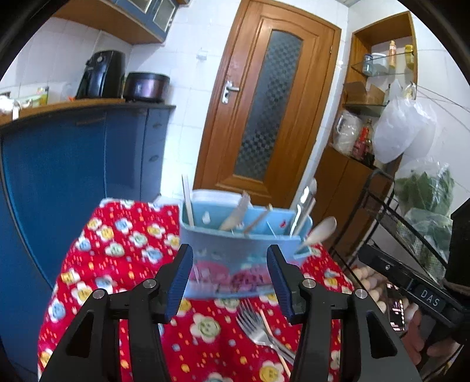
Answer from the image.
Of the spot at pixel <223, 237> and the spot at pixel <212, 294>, the spot at pixel <212, 294> is lower.
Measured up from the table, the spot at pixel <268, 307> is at zero centimetres.
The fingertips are sixteen centimetres off the table.
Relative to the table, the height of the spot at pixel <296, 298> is nineteen centimetres.
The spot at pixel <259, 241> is thirteen centimetres above the table.
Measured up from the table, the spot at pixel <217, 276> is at six centimetres.
